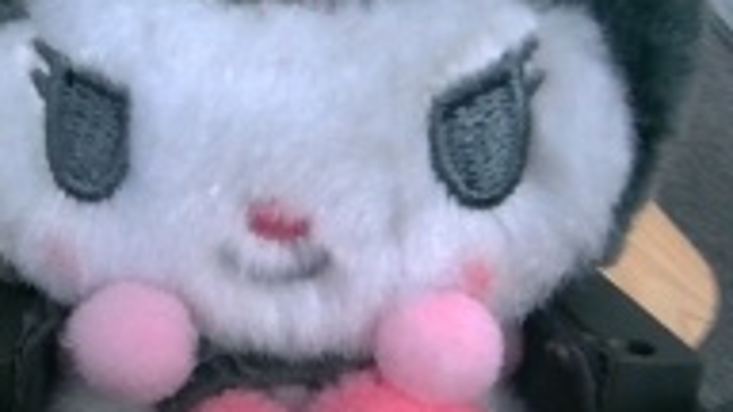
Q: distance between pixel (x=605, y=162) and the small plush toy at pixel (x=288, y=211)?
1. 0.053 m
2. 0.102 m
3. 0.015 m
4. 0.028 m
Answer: 4
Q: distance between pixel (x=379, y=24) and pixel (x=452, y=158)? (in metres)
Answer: 0.013 m
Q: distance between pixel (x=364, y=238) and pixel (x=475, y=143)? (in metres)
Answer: 0.012 m
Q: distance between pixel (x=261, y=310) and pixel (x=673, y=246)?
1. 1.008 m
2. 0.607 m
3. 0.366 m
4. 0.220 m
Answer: 3
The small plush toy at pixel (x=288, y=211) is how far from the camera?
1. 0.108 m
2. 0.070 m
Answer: 2
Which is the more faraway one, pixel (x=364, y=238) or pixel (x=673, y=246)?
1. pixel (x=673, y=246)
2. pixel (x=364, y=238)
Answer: 1
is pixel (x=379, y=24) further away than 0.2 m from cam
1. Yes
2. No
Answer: 2
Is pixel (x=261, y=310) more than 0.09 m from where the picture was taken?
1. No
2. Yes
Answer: 1
